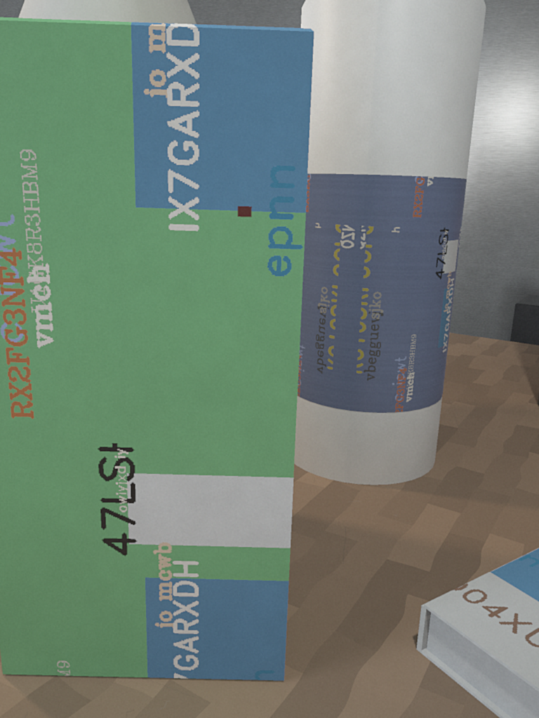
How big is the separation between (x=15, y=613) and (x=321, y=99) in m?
0.244

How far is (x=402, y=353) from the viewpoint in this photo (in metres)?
0.306

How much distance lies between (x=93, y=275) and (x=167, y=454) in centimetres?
5.2

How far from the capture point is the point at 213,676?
19.2 centimetres

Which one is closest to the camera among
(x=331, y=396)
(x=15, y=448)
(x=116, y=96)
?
(x=116, y=96)

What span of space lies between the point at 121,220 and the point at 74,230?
12 mm

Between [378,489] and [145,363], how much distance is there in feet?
0.622

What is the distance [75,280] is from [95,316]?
0.034 ft

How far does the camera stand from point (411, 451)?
0.324 metres

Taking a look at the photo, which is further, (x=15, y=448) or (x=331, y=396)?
(x=331, y=396)

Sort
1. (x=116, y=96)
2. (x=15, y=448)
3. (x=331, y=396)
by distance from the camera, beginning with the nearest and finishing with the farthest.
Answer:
(x=116, y=96) < (x=15, y=448) < (x=331, y=396)

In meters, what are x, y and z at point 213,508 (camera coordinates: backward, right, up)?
(-0.176, -0.016, -0.043)

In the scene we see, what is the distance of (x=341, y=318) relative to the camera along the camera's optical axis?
0.304 m

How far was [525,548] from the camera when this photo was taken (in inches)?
10.61

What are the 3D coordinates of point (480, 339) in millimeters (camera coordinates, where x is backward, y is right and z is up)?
(-655, 223, 21)

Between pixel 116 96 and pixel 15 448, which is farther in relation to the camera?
pixel 15 448

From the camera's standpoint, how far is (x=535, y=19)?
220.4 cm

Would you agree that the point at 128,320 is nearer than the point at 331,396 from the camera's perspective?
Yes

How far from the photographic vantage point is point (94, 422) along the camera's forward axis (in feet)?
0.554

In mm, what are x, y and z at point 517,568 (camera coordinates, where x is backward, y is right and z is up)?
(-224, 90, -76)

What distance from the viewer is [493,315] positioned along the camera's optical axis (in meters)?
2.495

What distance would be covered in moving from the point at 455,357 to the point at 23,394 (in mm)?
475

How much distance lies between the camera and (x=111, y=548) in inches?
7.06
